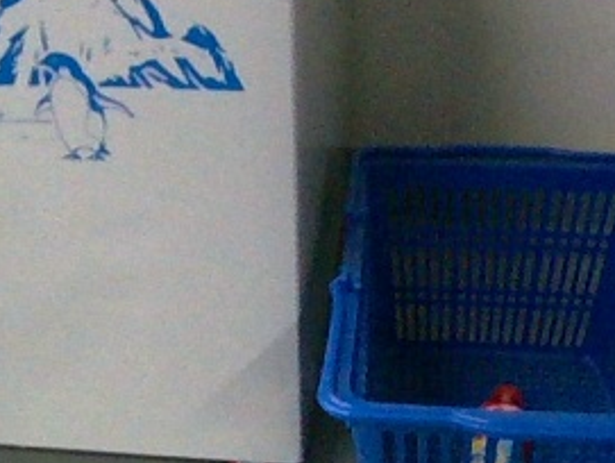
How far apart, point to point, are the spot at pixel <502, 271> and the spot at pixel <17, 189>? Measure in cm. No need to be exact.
53 centimeters
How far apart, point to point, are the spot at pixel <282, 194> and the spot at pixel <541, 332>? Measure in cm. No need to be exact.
45 centimeters
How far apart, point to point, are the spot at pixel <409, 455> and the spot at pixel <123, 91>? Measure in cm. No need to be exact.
34 centimeters
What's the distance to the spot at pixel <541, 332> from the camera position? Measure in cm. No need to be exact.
102 centimeters
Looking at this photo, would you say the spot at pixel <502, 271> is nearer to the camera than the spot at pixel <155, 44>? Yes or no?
No
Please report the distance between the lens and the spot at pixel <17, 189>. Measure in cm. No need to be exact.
71 centimeters
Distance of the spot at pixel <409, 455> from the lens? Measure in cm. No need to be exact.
67 centimeters
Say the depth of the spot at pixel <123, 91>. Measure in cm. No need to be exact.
67 centimeters
